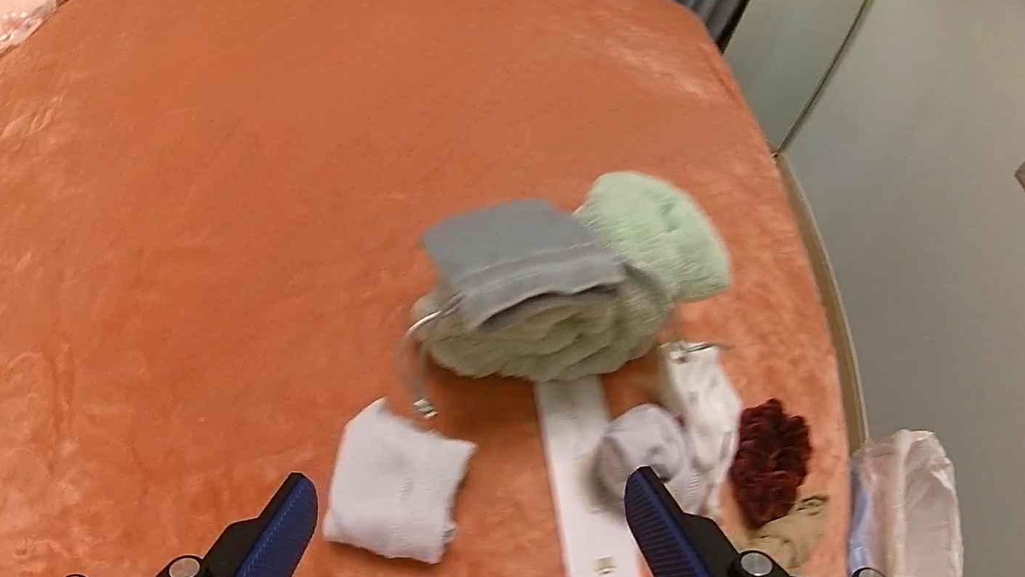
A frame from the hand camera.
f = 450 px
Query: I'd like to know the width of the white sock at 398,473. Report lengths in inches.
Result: 2.1 inches
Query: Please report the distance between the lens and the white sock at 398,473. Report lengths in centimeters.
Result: 18.0 centimeters
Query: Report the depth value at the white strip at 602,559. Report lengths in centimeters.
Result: 20.9 centimeters
